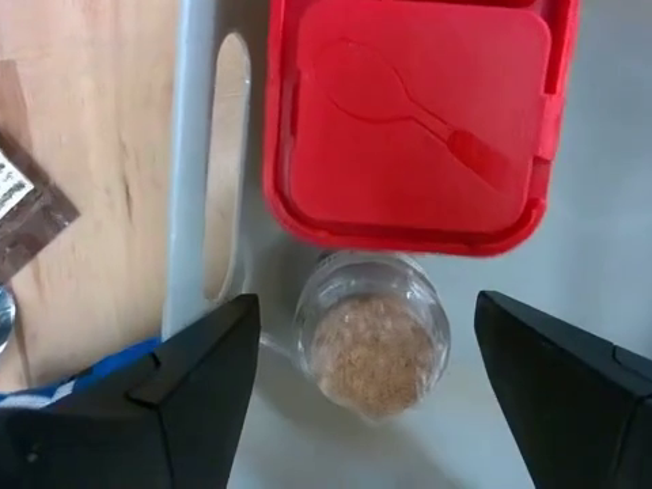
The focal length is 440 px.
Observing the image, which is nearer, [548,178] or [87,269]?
[548,178]

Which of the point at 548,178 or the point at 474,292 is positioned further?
the point at 474,292

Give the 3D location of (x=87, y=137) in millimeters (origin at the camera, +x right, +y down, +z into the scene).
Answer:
(-87, -39, 161)

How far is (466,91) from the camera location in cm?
6.7

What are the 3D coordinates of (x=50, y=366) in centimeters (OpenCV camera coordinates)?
(-11.1, 4.9, 17.9)

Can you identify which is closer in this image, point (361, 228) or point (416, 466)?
point (361, 228)

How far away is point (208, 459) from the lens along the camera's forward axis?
0.07 metres

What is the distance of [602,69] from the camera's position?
5.54 inches

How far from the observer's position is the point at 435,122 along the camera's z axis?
68 mm

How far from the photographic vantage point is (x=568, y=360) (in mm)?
71

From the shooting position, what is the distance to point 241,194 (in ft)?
0.52

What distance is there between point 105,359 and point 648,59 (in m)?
0.21

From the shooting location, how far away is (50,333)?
6.96 inches

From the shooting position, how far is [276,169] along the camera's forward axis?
0.07 meters

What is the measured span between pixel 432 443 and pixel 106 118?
17.3 centimetres

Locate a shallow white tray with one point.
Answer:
(188, 162)

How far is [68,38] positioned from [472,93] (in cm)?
15.2

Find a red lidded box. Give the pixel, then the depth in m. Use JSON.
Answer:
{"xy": [413, 116], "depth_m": 0.068}
